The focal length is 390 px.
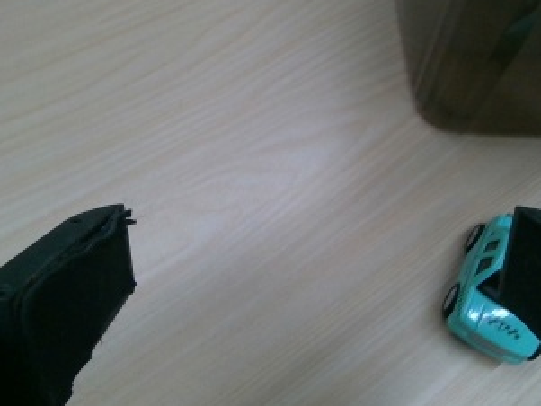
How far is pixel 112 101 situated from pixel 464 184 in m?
0.223

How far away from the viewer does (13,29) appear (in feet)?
0.945

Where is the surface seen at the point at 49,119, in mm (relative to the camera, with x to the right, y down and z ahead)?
(-139, -53, 248)

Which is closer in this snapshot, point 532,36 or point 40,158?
point 532,36

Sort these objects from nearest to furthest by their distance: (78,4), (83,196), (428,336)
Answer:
(428,336), (83,196), (78,4)

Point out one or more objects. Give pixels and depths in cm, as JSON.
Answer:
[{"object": "toy car", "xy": [482, 299], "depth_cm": 16.7}, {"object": "box", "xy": [509, 65], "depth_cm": 17.7}]

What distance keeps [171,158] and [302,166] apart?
0.077 m

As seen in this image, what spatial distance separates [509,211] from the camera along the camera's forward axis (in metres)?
0.211

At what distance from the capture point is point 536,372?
0.571ft

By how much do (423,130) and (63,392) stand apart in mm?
228

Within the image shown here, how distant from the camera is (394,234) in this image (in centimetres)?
20.7

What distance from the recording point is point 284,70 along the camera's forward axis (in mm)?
263

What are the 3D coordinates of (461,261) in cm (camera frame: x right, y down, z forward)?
(9.9, 3.0, 19.9)

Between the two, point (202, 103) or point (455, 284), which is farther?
point (202, 103)

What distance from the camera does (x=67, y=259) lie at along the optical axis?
6.8 centimetres

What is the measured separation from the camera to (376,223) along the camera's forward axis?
210mm

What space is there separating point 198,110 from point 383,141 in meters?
0.117

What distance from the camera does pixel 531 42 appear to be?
0.162 meters
